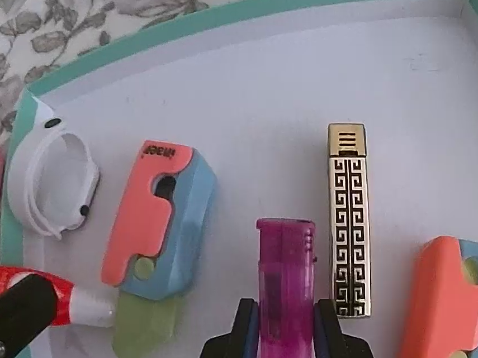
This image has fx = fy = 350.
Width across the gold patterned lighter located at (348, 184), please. 1.5 centimeters
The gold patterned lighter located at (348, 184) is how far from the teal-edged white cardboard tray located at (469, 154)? 7.2 centimeters
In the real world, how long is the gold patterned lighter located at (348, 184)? 7.8 centimeters
